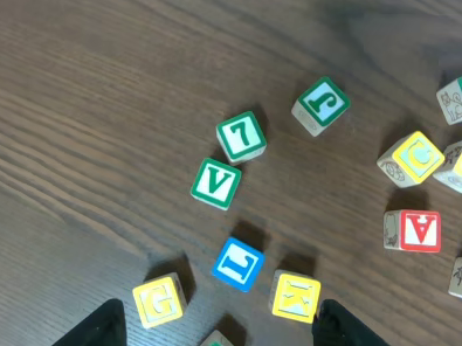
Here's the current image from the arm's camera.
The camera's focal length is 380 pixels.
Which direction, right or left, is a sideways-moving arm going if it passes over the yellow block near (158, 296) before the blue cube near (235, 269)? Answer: right
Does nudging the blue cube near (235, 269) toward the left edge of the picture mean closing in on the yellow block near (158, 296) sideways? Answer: yes
